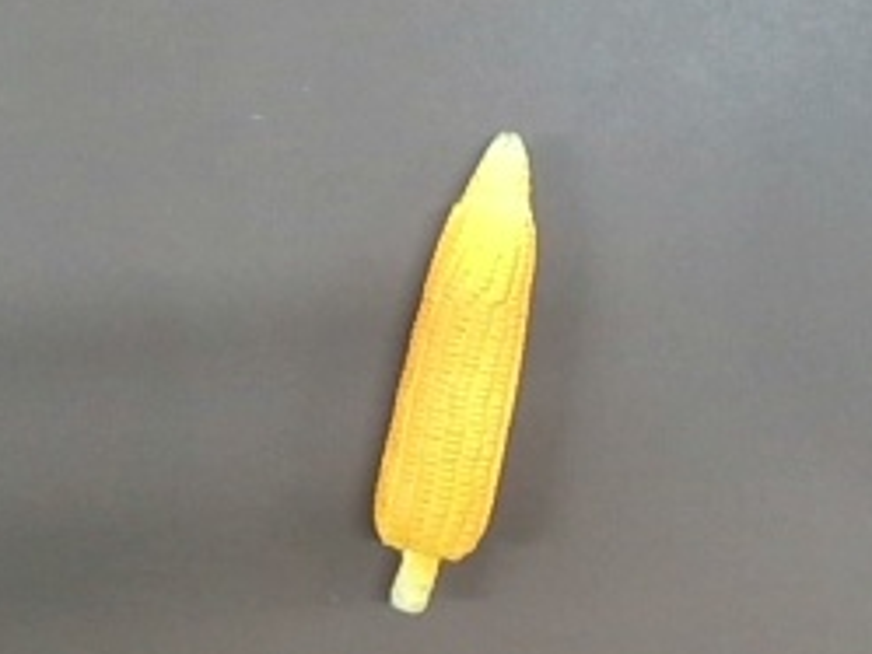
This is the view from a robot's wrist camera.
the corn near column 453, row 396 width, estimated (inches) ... 1.8
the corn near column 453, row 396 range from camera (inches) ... 21.9
